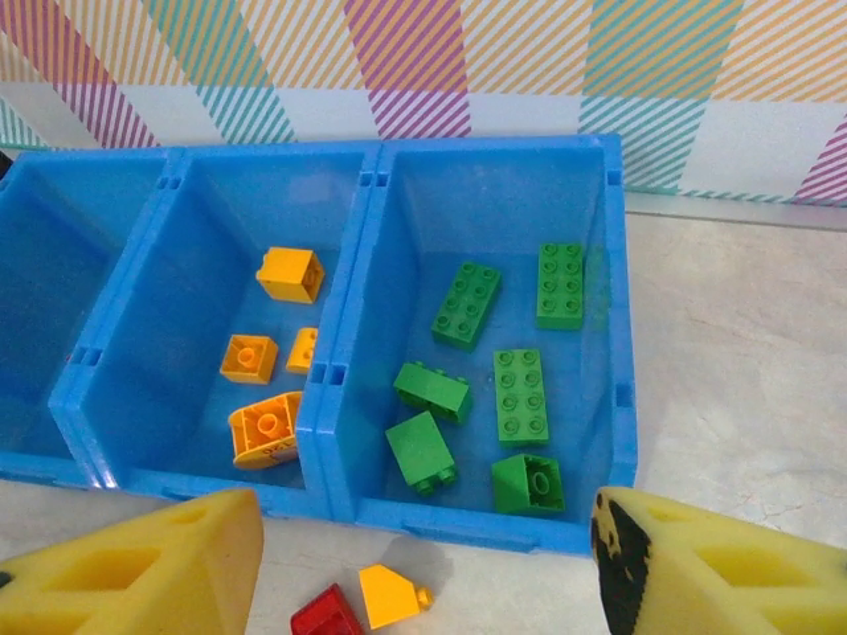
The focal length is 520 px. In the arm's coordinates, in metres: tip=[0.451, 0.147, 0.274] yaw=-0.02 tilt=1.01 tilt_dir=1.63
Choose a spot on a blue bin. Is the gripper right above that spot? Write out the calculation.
Blue bin: at (483, 201)
Going straight down, the gripper lands at: (483, 598)
Error right in the picture ≈ 0.021 m
Error up in the picture ≈ 0.245 m
Picture right, in the arm's axes = (cos(yaw), sin(yaw)) = (cos(-0.02), sin(-0.02)) = (1.000, -0.020)
Picture up, in the arm's axes = (-sin(yaw), cos(yaw)) = (0.020, 1.000)
Move = error right * picture right + error up * picture up = 0.021 * (1.000, -0.020) + 0.245 * (0.020, 1.000) = (0.026, 0.245) m
Target = tip + move = (0.451, 0.147) + (0.026, 0.245) = (0.477, 0.392) m
Distance to move = sqrt(0.026^2 + 0.245^2) = 0.246 m
Lined up (within 0.02 m)? 0.246 >= 0.02, so no
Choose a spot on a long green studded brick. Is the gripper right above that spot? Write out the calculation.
Long green studded brick: at (557, 310)
Going straight down, the gripper lands at: (483, 598)
Error right in the picture ≈ 0.066 m
Error up in the picture ≈ 0.178 m
Picture right, in the arm's axes = (cos(yaw), sin(yaw)) = (cos(-0.02), sin(-0.02)) = (1.000, -0.020)
Picture up, in the arm's axes = (-sin(yaw), cos(yaw)) = (0.020, 1.000)
Move = error right * picture right + error up * picture up = 0.066 * (1.000, -0.020) + 0.178 * (0.020, 1.000) = (0.070, 0.177) m
Target = tip + move = (0.451, 0.147) + (0.070, 0.177) = (0.521, 0.324) m
Distance to move = sqrt(0.070^2 + 0.177^2) = 0.190 m
Lined up (within 0.02 m)? 0.190 >= 0.02, so no
